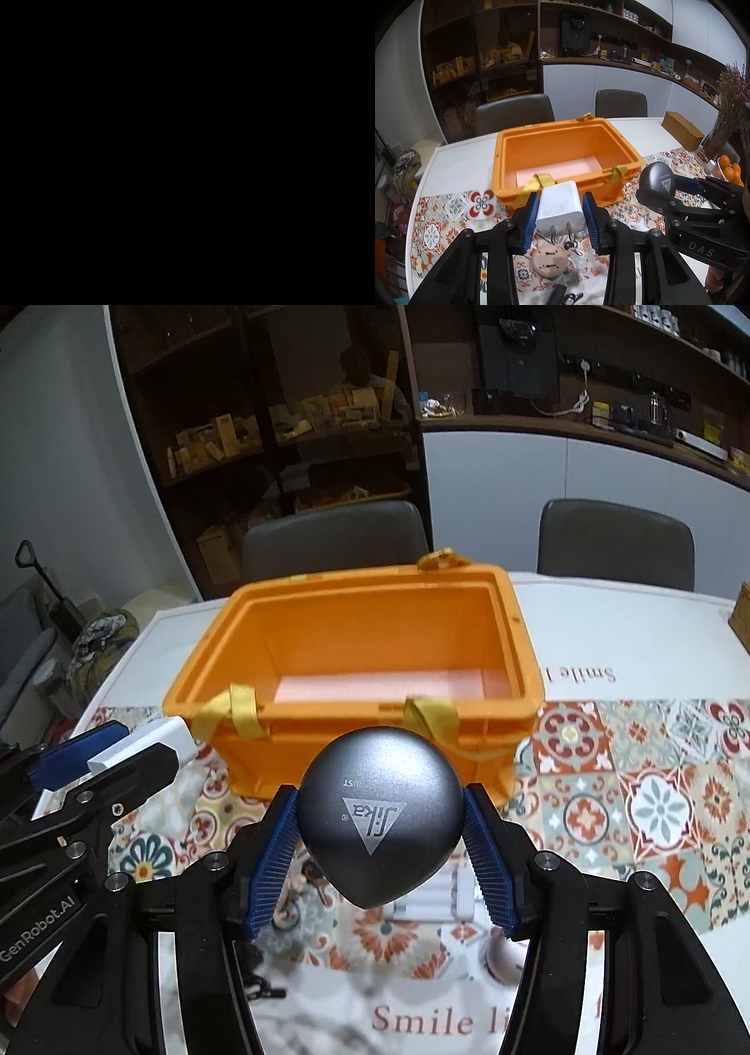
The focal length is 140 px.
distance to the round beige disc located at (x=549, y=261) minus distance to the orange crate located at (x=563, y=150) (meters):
-0.189
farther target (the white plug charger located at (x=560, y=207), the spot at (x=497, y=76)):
spot at (x=497, y=76)
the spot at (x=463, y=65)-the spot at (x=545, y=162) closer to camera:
spot at (x=545, y=162)
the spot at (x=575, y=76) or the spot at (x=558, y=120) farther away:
spot at (x=558, y=120)
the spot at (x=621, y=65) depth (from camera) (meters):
0.929
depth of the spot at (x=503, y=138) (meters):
0.330
